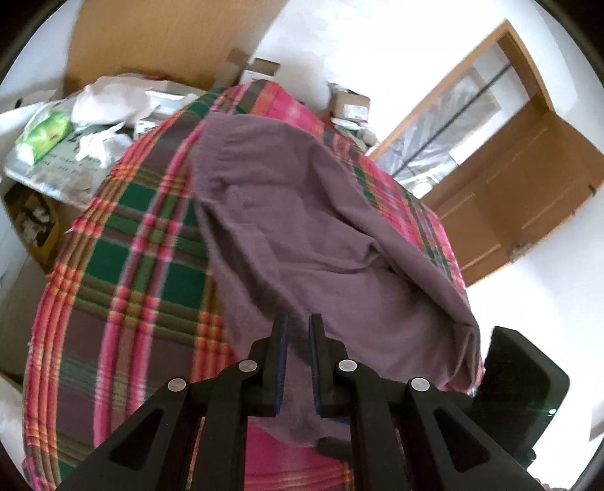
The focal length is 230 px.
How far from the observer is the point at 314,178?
29.9cm

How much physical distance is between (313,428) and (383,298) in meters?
0.184

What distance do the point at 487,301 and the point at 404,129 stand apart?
1321mm

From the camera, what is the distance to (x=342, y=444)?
0.366 feet

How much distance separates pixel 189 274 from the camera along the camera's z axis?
185 millimetres

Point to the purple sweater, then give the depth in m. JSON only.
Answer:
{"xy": [302, 234], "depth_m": 0.268}

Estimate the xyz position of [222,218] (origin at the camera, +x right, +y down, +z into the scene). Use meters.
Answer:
(-0.075, -0.038, 0.211)

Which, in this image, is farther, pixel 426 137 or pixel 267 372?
pixel 426 137

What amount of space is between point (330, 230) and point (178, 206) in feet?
0.579

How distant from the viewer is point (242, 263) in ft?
0.676

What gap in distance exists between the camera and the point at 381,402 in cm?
6.2

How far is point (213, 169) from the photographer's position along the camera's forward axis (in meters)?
0.221

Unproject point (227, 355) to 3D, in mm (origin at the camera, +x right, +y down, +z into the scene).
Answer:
(-58, 77, 169)

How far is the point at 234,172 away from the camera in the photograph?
9.38 inches

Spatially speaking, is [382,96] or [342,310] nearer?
[342,310]

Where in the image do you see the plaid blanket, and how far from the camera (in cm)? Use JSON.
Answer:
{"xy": [125, 272], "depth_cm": 15.2}

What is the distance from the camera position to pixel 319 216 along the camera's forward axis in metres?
0.291

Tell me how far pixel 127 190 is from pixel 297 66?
4.112ft

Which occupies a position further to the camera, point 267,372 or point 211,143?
point 211,143
